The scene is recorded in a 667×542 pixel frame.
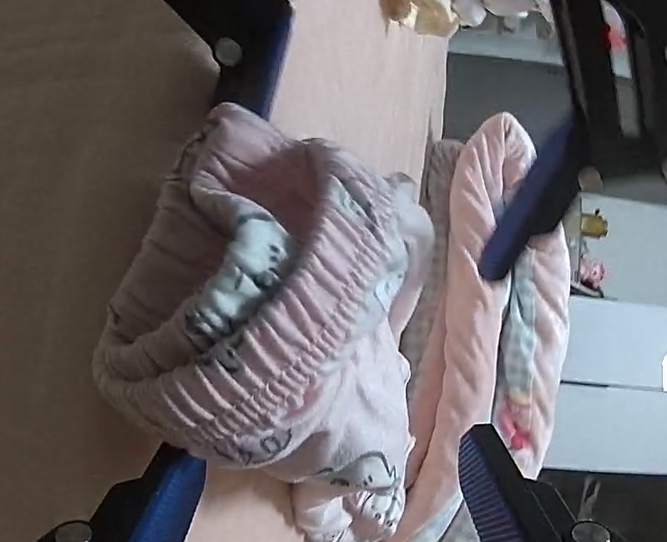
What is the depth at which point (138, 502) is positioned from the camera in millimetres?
81

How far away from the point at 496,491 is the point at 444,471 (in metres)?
0.843

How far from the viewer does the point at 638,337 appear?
2114mm

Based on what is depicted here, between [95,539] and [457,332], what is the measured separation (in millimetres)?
925

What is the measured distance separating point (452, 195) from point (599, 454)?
1.633 m

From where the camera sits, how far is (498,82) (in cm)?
276.7

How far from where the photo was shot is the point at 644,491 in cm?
194.7

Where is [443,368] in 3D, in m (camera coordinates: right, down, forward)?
(0.207, 0.183, 0.946)

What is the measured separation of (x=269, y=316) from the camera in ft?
0.280

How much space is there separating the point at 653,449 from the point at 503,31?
2372mm

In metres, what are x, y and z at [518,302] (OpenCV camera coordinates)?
(0.383, 0.064, 1.022)

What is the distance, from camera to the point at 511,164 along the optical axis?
3.533 feet

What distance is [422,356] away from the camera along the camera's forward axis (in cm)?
98.3

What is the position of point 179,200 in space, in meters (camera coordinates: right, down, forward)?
(-0.028, -0.013, 0.091)

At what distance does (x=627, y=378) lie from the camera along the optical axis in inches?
81.26

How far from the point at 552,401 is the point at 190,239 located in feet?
3.347

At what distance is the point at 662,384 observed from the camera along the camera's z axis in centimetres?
203.4
